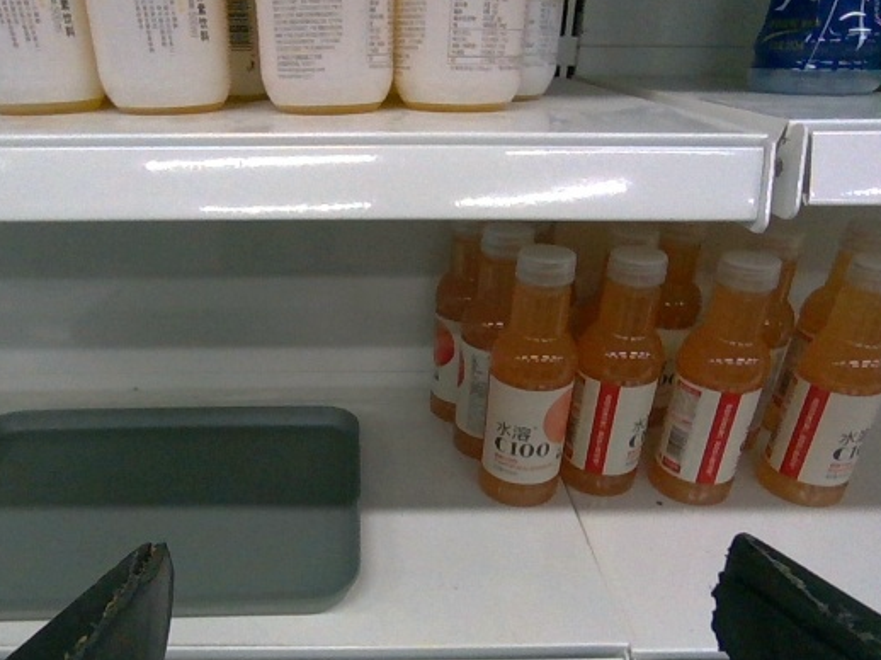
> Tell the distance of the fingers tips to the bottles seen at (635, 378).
Approx. 0.437 metres.
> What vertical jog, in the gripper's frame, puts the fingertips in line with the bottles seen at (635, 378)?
0.163 metres down.
